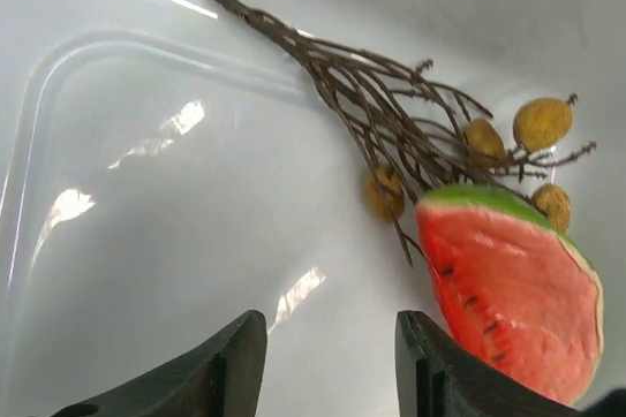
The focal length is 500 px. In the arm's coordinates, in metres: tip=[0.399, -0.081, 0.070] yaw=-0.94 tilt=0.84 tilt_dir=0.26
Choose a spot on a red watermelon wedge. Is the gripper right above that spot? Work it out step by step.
Red watermelon wedge: pixel (513, 278)
Going straight down, the gripper lands at: (281, 291)
Offset right in the image: about 0.069 m
Offset up in the image: about 0.009 m
Image right, in the arm's axes = (cos(yaw), sin(yaw)) = (cos(-0.94), sin(-0.94)) = (0.590, -0.808)
Image up, in the arm's axes = (-sin(yaw), cos(yaw)) = (0.808, 0.590)
Move = offset right * image right + offset up * image up = 0.069 * (0.590, -0.808) + 0.009 * (0.808, 0.590) = (0.048, -0.050) m
Target = tip + move = (0.399, -0.081) + (0.048, -0.050) = (0.447, -0.131) m
Length of the move = sqrt(0.048^2 + (-0.050)^2) = 0.069 m
Lined up (within 0.02 m)? 0.069 >= 0.02, so no
